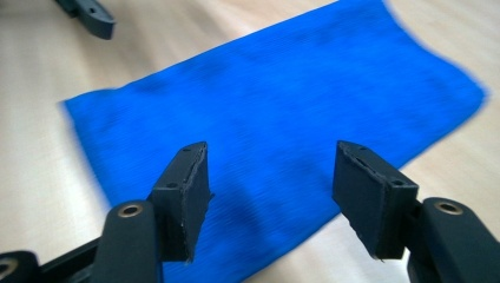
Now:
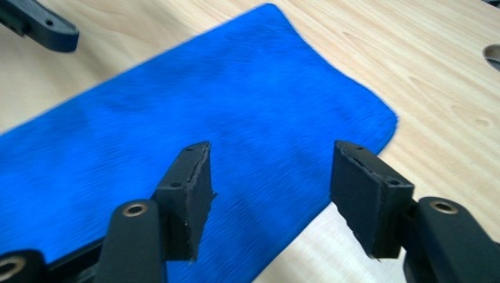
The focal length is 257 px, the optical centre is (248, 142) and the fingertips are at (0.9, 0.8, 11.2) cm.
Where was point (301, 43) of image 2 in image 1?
[392, 25]
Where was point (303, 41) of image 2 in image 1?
[395, 24]
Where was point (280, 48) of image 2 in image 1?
[362, 33]
